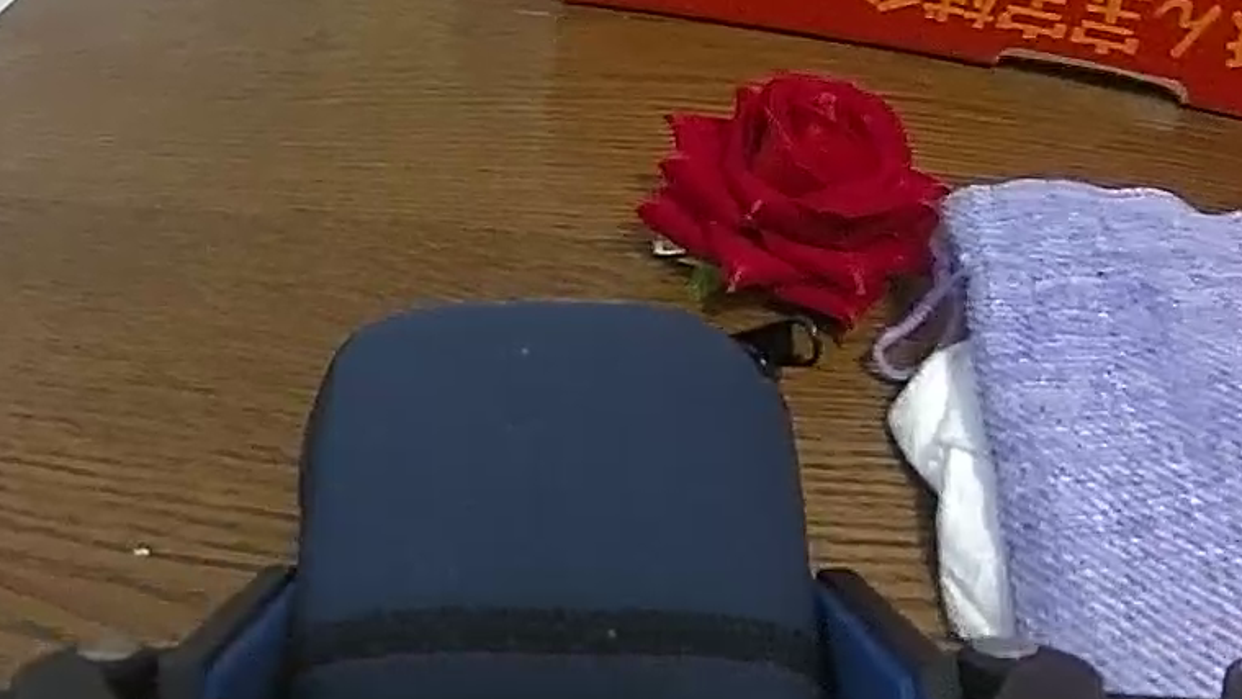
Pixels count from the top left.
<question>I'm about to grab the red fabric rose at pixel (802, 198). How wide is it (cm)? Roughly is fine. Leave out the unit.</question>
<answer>5</answer>
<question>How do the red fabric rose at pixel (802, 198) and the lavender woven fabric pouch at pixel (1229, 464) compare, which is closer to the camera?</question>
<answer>lavender woven fabric pouch</answer>
